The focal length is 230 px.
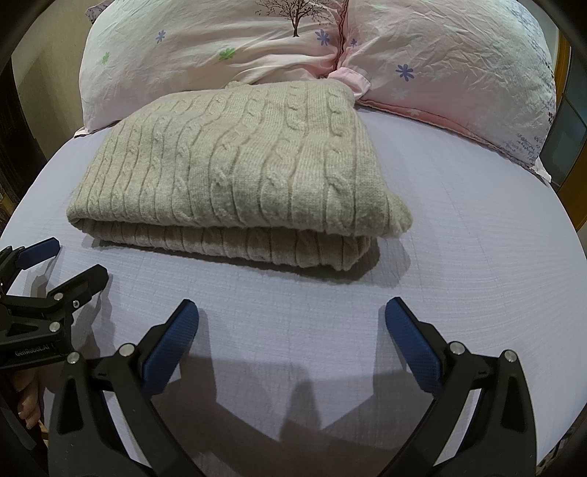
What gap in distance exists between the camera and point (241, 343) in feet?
0.325

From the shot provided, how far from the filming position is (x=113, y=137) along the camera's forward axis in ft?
0.394

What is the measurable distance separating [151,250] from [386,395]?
0.161 m

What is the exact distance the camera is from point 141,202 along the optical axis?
0.109 metres

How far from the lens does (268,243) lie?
117 millimetres

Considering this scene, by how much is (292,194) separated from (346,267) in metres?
0.047

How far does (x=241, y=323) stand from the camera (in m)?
0.105

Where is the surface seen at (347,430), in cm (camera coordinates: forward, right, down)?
(7.4, 2.6, 8.7)

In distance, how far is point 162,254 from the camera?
12.7 cm

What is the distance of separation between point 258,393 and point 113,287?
0.369 feet

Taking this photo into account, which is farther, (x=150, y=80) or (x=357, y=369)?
(x=150, y=80)

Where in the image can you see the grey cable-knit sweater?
(239, 165)

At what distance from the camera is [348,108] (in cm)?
12.4

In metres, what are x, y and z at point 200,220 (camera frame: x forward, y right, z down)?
(0.113, -0.049, -0.011)

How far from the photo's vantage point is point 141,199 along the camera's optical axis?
4.29 inches

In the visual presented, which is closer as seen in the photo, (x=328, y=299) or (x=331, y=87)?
(x=328, y=299)

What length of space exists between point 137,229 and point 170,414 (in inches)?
4.52

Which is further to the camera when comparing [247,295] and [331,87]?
[331,87]
